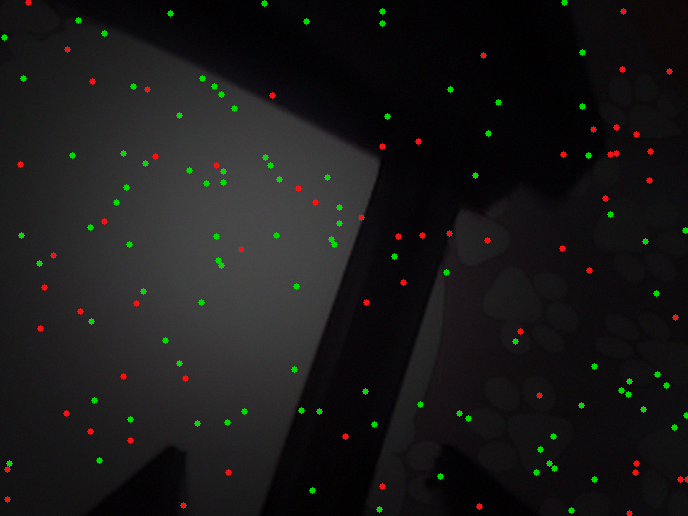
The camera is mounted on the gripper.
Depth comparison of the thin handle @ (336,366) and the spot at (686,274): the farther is the spot at (686,274).
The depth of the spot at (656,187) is 0.405 metres.
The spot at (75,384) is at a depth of 0.288 metres.
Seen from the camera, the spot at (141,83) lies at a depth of 0.280 metres.
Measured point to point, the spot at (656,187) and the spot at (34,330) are 0.223 metres apart.
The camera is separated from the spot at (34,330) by 0.288 metres.
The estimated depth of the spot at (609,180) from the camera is 0.400 metres.
